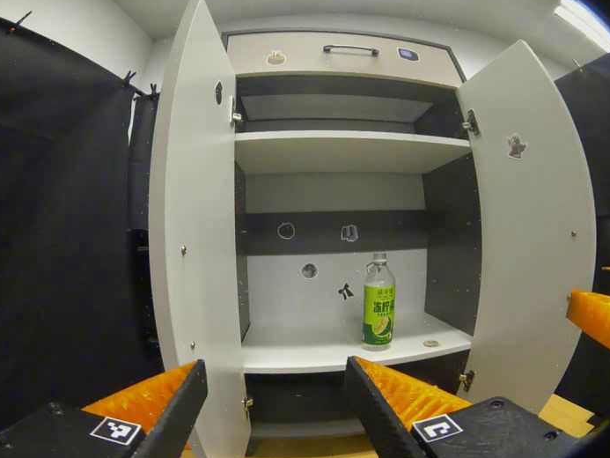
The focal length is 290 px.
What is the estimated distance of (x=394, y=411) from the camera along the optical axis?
0.273 feet

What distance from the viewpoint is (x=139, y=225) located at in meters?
0.941

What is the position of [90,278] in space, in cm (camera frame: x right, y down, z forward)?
(-68.7, 17.9, 70.0)

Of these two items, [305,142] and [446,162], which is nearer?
[305,142]

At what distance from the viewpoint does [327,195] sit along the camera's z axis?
2.313 ft

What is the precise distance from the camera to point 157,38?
1470 millimetres

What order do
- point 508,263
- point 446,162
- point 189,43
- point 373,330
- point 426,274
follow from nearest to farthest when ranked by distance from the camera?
point 189,43 < point 508,263 < point 373,330 < point 446,162 < point 426,274

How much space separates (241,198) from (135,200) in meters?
0.616

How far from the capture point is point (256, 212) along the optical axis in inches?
26.79

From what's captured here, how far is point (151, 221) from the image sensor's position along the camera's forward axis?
0.177 metres

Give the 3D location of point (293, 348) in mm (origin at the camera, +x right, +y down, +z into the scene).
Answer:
(-18, 268, 512)

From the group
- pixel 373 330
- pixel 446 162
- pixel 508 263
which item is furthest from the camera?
pixel 446 162

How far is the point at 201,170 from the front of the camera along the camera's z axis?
26.3cm

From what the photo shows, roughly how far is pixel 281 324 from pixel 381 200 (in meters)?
0.445

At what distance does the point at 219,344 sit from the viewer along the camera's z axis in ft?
0.957

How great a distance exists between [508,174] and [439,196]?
0.882 feet

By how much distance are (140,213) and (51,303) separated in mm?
525

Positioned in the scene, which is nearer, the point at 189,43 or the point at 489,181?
the point at 189,43

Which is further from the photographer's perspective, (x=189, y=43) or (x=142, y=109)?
(x=142, y=109)

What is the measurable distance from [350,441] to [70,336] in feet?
2.815

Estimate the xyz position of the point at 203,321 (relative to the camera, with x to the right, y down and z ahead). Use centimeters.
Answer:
(-9.6, 10.1, 24.4)

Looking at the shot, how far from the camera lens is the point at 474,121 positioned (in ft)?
1.450

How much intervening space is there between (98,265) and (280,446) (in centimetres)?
83.0
